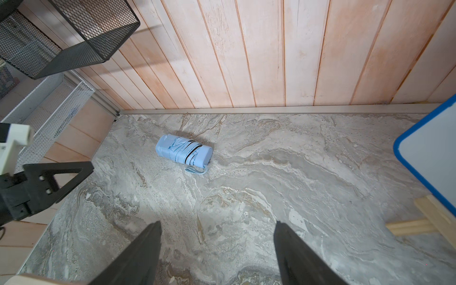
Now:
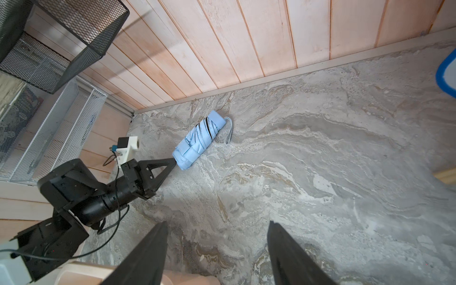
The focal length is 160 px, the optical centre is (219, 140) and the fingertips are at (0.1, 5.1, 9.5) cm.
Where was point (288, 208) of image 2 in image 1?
[264, 238]
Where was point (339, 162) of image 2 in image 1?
[313, 201]
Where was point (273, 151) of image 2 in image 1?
[256, 180]
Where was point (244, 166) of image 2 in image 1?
[227, 189]
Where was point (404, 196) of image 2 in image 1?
[362, 241]
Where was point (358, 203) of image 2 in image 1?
[325, 242]
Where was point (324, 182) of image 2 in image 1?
[298, 217]
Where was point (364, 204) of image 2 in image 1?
[330, 243]
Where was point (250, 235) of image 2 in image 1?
[224, 260]
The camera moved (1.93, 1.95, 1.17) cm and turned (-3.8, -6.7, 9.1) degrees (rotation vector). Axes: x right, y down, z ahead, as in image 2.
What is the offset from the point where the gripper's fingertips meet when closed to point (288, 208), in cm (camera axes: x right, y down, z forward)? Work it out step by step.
In image 1: (264, 238)
Lens distortion: small, but non-square pixels can throw off triangulation
Depth by eye ≈ 26.9 cm
Right of the camera ≈ 11.8 cm
Down from the camera ≈ 10.7 cm
Offset = (right, down, depth) - fingertips = (11.8, 10.7, 26.9) - (0.1, 5.1, 9.5) = (11.7, 5.6, 17.4) cm
If I closed now, would that point be between the fingertips? no
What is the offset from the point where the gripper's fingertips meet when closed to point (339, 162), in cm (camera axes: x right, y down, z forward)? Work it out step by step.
In image 1: (313, 201)
Lens distortion: small, but non-square pixels can throw off triangulation
Depth by eye ≈ 25.6 cm
Right of the camera ≈ 19.5 cm
Down from the camera ≈ 3.3 cm
Offset = (right, down, depth) - fingertips = (19.5, 3.3, 25.6) - (0.1, 5.1, 9.5) = (19.4, -1.8, 16.1) cm
If I closed now, would that point be between the fingertips? no
